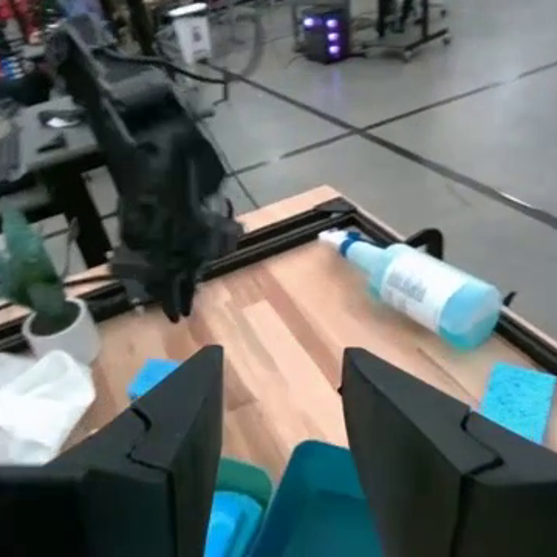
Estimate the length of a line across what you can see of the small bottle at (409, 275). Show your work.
Real size ≈ 8.5 cm
Endpoints: (393, 307), (422, 251)
Size in pixels = √((422 − 393)² + (307 − 251)²) = 63 px
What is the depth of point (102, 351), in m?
0.779
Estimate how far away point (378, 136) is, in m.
3.447
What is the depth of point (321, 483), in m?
0.521
